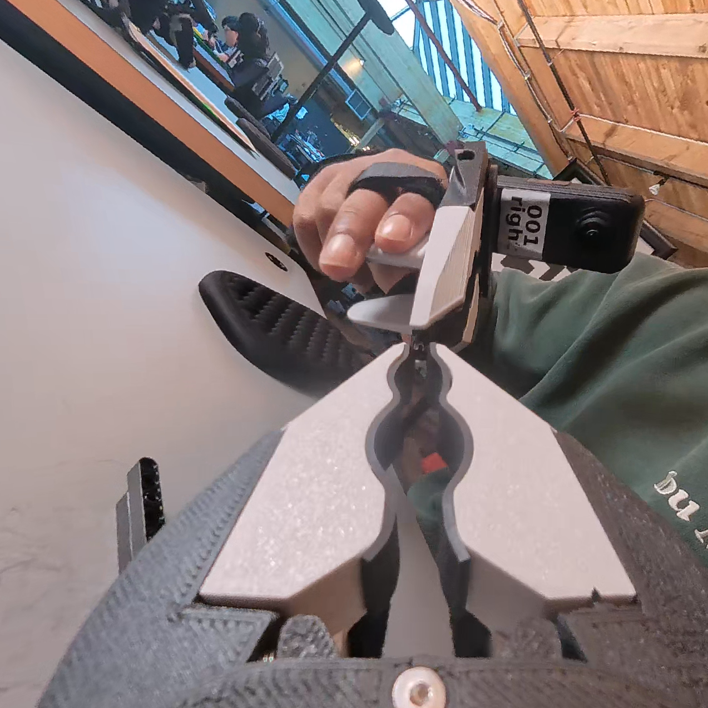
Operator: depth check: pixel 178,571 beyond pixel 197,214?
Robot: No.
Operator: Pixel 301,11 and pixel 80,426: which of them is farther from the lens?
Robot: pixel 301,11
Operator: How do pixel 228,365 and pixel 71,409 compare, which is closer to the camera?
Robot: Pixel 71,409, it seems.
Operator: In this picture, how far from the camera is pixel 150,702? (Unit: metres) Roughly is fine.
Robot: The depth is 0.05 metres.
